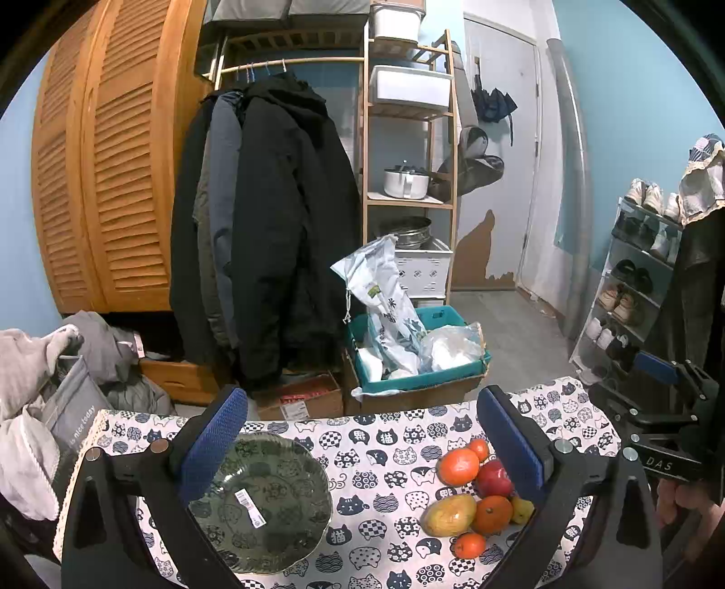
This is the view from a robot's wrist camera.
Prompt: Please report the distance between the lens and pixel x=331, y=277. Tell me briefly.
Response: Roughly 66.5 centimetres.

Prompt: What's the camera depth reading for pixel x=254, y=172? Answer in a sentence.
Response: That's 51.2 centimetres.

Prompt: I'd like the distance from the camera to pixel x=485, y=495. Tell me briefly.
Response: Around 33.2 centimetres.

